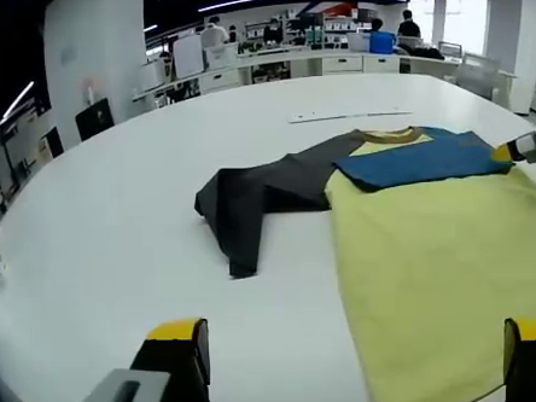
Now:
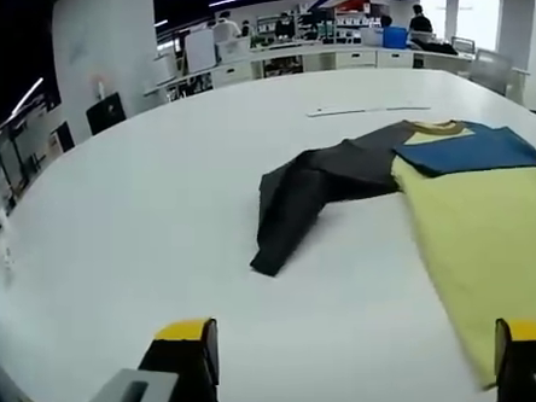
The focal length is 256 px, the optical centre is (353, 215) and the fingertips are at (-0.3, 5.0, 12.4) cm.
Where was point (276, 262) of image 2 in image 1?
[247, 269]
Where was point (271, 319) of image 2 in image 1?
[241, 323]
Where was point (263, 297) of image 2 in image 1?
[235, 302]
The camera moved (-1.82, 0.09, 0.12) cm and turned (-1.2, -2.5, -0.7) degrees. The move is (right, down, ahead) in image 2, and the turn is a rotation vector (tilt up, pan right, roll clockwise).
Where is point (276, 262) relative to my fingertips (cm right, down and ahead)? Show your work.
Match in image 1: (247, 269)
Lens distortion: too large to triangulate
Estimated depth: about 22.2 cm
Right of the camera: about -7.0 cm
Down from the camera: about 4.3 cm
From the fingertips = (right, down, depth) - fingertips = (-7.0, 4.3, 22.2) - (-0.3, 5.0, 12.4) = (-6.7, -0.7, 9.8) cm
Is that point where the fingertips would close? no
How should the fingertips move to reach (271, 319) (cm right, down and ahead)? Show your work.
Match in image 1: (241, 323)
Lens distortion: too large to triangulate
Estimated depth: about 18.3 cm
Right of the camera: about -6.5 cm
Down from the camera: about 8.2 cm
From the fingertips = (right, down, depth) - fingertips = (-6.5, 8.2, 18.3) - (-0.3, 5.0, 12.4) = (-6.2, 3.2, 5.9) cm
Is that point where the fingertips would close? no
